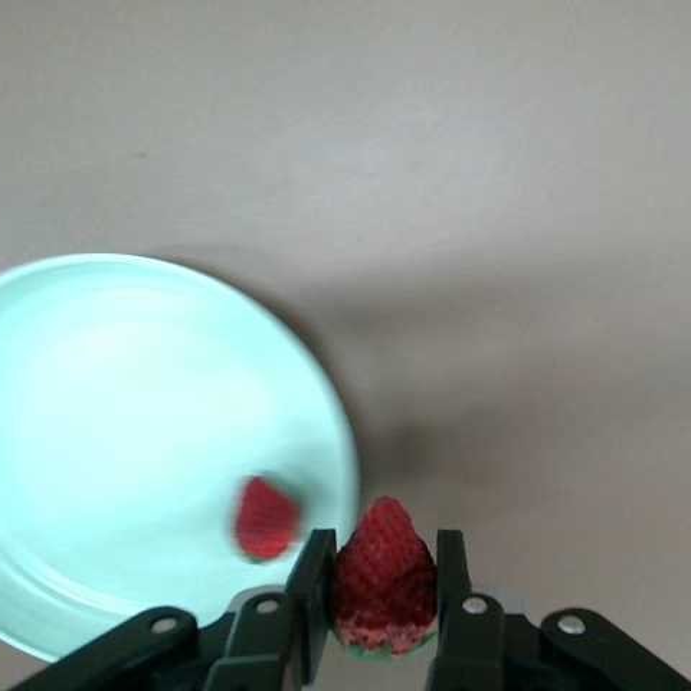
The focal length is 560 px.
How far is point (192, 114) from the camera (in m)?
0.240
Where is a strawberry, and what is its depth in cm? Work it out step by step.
Pixel: (383, 579)
Edge pixels: (382, 497), (382, 652)
Size in the image = 652 - 497 = 155 px
Actual size ~ 4.0 cm
Distance = focal length * actual size / size in the image = 560 * 4.0 / 155 = 14.5 cm
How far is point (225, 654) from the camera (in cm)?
9.9
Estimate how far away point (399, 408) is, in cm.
26.8
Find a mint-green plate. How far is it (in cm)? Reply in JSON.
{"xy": [128, 387], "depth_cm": 25.3}
